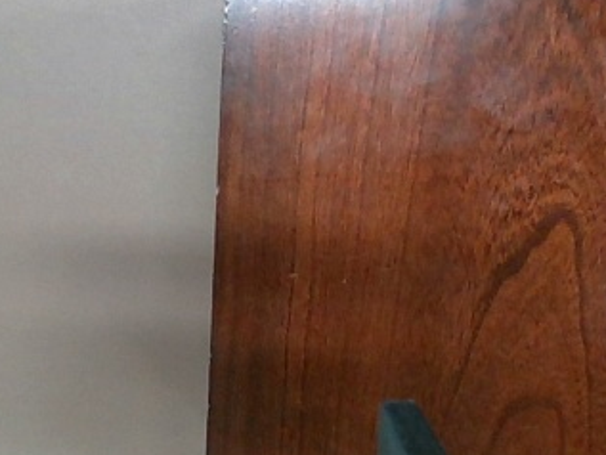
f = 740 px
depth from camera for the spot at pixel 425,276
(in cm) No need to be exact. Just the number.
36
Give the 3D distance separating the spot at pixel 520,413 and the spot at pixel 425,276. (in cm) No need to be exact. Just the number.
8
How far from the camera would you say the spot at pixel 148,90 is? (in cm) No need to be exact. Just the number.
53
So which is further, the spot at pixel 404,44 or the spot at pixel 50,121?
spot at pixel 50,121
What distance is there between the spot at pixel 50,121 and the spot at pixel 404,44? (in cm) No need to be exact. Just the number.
31
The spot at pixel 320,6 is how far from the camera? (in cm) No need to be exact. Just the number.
33
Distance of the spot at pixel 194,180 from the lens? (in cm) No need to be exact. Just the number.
55
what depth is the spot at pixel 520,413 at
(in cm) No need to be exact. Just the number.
37
